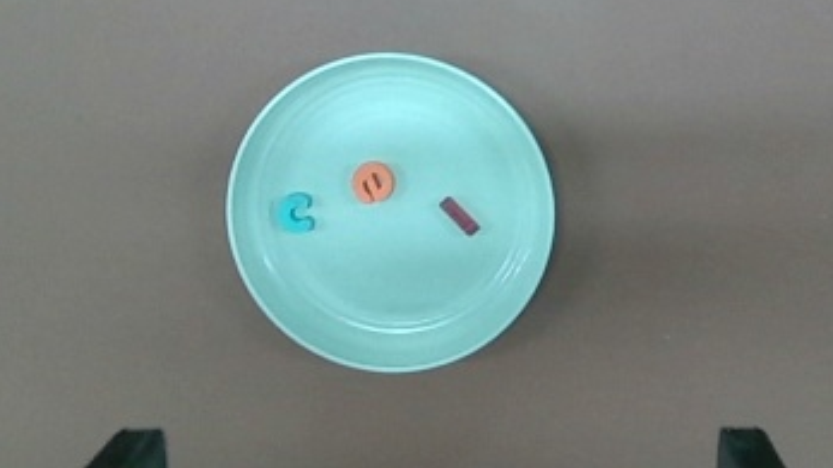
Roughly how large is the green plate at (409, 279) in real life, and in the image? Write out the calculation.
Real size: about 19.7 cm
Edge pixels: (229, 212), (553, 212)
Size in the image = 553 - 229 = 324 px
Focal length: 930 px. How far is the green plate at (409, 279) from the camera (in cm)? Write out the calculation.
Distance from the camera = focal length * real size / size in the image = 930 * 19.7 / 324 = 56.5 cm
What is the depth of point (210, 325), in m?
0.599
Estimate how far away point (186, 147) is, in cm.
58.5
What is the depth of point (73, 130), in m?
0.585
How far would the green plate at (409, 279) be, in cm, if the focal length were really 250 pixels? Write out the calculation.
Distance from the camera = focal length * real size / size in the image = 250 * 19.7 / 324 = 15.2 cm
